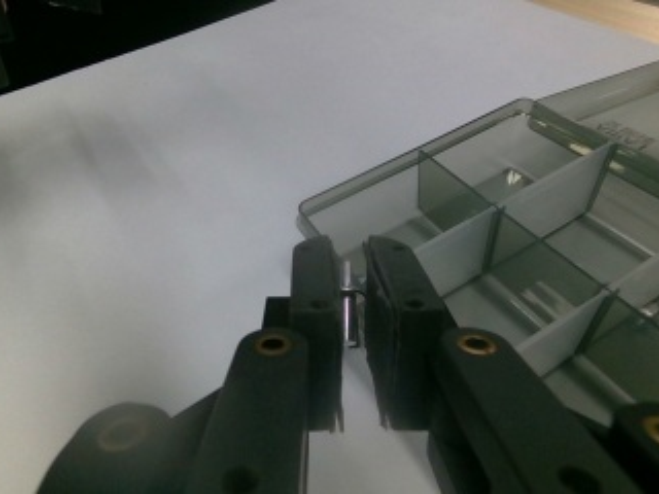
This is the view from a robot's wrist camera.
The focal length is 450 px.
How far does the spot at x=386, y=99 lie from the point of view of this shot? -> 31.3 cm.
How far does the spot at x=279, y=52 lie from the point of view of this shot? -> 38.5 cm.
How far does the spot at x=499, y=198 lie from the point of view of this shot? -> 23.8 cm.
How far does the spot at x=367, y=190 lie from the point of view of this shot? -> 20.5 cm.
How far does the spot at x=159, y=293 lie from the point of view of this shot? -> 22.2 cm.
